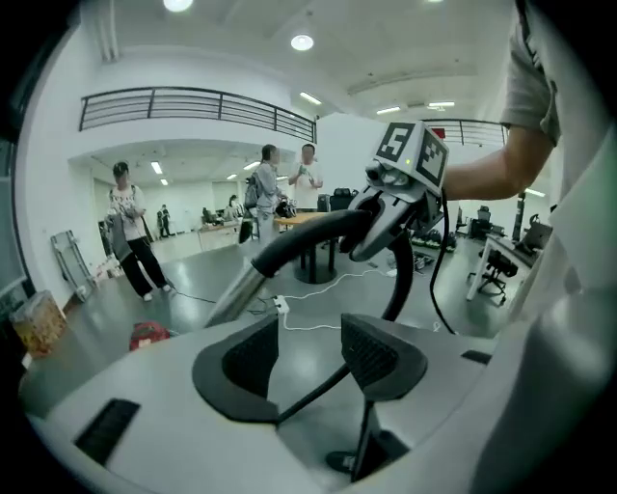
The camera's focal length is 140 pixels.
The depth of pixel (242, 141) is 9.1 ft.
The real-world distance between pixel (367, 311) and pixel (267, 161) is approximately 6.2 ft.
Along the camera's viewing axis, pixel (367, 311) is 4.0 ft out.
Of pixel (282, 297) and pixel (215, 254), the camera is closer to pixel (282, 297).
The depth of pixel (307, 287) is 5.3 ft.
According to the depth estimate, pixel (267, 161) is 5.0 ft from the camera.
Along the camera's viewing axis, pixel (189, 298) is 4.4 ft out.
